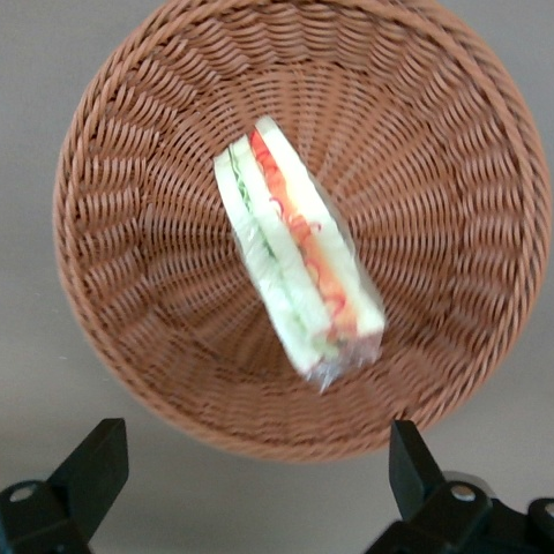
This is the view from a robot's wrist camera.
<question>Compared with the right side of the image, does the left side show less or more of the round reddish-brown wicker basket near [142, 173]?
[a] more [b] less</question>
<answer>[a]</answer>
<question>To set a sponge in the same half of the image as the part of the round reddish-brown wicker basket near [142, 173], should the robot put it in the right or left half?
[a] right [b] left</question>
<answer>[b]</answer>
